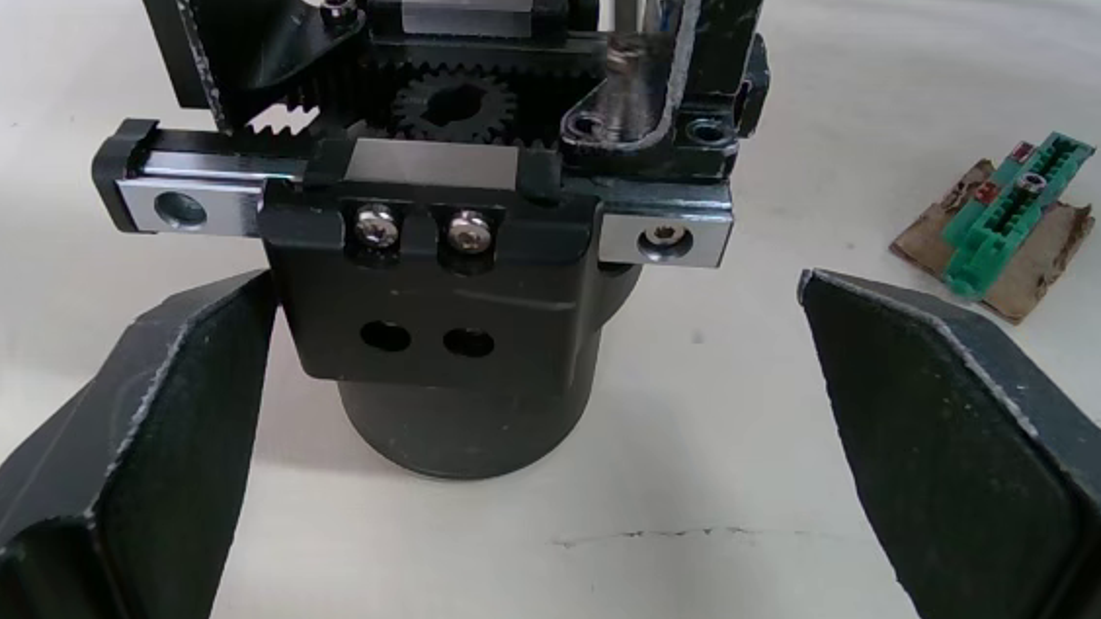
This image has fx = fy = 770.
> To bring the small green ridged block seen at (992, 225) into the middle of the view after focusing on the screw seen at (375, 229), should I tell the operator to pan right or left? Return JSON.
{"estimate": "right"}
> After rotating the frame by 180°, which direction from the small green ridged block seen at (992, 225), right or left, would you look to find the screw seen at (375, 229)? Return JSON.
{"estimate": "right"}
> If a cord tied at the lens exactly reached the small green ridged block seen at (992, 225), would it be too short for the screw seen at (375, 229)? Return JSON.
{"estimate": "no"}
